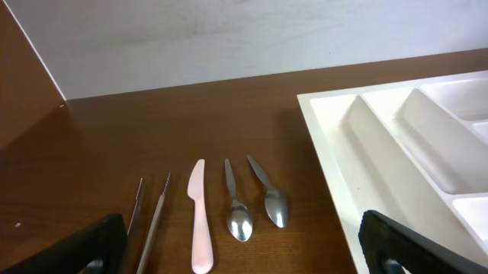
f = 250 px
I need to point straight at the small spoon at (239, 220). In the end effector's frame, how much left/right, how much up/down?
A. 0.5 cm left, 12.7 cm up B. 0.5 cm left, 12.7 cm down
B
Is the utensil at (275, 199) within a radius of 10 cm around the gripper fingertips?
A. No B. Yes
A
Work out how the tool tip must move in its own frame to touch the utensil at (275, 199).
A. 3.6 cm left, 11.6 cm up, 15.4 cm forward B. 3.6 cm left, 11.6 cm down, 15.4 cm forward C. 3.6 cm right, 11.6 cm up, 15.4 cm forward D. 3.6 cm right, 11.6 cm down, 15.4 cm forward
D
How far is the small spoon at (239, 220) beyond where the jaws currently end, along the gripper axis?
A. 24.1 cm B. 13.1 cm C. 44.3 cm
B
